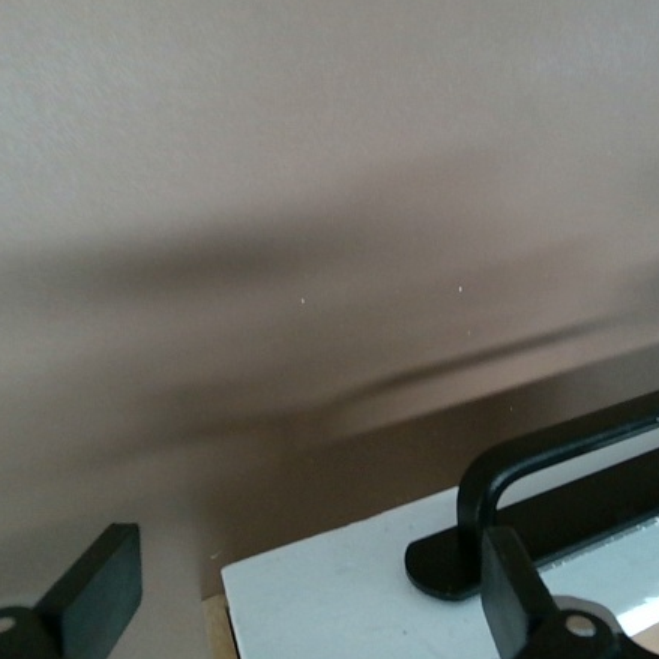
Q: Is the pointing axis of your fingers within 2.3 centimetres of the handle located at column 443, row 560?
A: no
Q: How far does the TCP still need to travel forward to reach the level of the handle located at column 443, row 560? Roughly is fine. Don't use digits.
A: three centimetres
